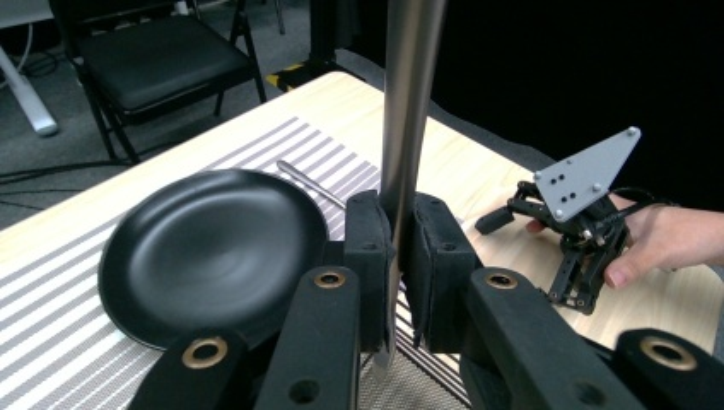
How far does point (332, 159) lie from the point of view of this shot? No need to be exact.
0.48 m
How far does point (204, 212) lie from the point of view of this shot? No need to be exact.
0.39 m
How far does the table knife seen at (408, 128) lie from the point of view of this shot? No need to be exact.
0.08 m
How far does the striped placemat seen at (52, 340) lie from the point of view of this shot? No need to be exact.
0.31 m
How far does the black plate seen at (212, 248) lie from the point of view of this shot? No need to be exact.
0.37 m
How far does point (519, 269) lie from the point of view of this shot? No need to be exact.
0.39 m
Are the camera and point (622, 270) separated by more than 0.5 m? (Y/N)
N
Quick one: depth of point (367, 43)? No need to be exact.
1.55 m
